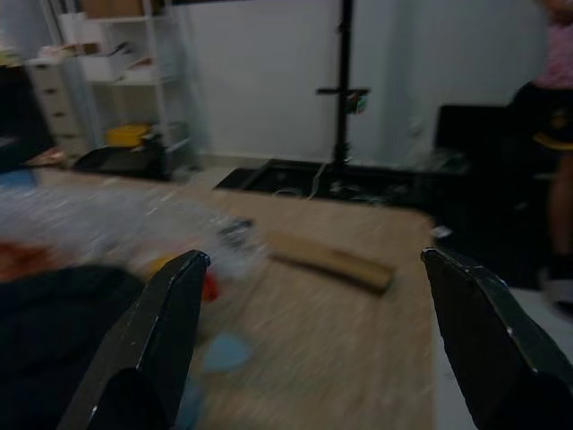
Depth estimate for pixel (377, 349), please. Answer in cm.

Maybe 29.2 cm.

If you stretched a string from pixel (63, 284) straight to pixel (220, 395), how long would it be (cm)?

Around 12.9 cm, point to point.

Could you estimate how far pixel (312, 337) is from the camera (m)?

That's 0.309 m.

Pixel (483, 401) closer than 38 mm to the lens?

no

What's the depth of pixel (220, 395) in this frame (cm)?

Estimated at 26.0 cm.

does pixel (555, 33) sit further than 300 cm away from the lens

no

